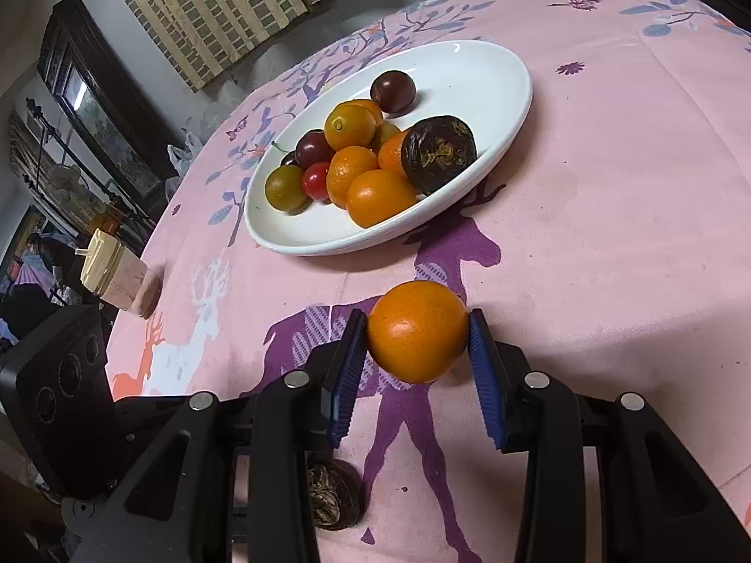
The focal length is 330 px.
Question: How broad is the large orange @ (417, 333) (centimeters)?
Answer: Approx. 3.5 cm.

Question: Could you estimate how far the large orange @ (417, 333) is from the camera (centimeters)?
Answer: Approx. 10.5 cm.

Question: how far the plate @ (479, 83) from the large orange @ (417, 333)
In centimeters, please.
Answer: Approx. 22.9 cm.

